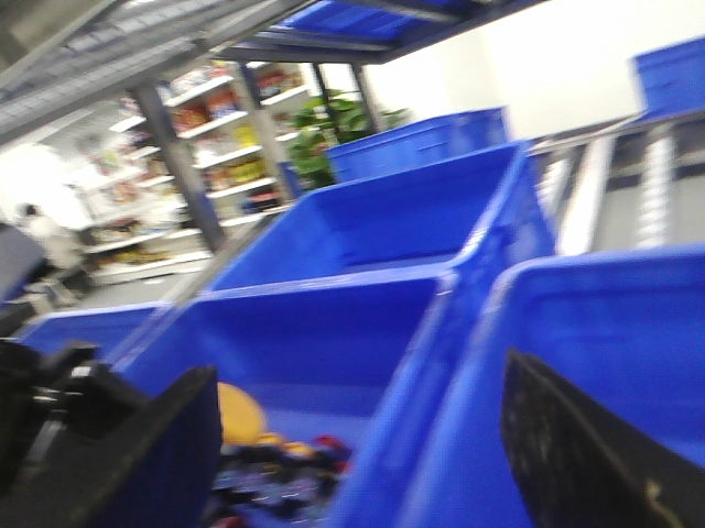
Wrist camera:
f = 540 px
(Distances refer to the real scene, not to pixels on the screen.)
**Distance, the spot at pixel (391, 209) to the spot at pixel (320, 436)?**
They're about 16.8 inches apart.

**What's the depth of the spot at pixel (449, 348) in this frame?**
The depth is 17.9 inches.

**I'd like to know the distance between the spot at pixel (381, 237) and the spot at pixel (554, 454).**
They're about 33.2 inches apart.

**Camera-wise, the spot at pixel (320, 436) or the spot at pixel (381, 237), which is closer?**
That would be the spot at pixel (320, 436).

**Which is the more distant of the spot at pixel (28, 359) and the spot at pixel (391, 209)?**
the spot at pixel (391, 209)

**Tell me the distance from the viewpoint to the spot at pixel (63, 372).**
Depth: 10.8 inches.

